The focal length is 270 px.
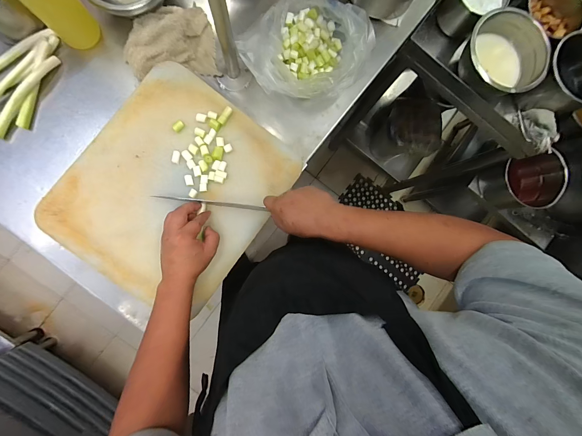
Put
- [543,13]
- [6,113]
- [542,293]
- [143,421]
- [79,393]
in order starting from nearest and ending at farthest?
1. [542,293]
2. [143,421]
3. [6,113]
4. [543,13]
5. [79,393]

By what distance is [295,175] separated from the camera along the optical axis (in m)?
0.539

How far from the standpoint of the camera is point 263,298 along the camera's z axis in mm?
317

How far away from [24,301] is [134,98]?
1358 millimetres

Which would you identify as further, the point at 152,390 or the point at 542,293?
the point at 152,390

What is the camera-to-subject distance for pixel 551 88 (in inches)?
23.05

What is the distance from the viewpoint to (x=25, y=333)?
1229 mm

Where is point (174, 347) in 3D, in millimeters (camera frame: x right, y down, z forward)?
(-167, 186, 393)

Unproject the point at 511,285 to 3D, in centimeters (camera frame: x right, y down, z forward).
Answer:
(21.7, 6.6, 27.0)

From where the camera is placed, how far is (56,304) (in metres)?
1.302

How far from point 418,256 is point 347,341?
174 millimetres

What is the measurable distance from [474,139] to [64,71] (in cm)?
151.7

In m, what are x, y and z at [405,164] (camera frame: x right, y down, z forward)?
(0.518, -0.240, 1.235)

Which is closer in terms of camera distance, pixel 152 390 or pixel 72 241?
pixel 152 390

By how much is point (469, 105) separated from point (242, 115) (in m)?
0.541

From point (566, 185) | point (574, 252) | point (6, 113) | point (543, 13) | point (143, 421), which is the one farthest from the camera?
point (574, 252)

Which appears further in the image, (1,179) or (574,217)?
(574,217)

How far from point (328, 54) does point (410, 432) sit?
23.53 inches

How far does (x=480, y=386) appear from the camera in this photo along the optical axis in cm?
18.5

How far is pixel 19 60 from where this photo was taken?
1.640ft

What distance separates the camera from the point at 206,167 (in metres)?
0.515

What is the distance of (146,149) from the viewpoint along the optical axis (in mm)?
510

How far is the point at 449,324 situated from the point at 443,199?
4.218ft
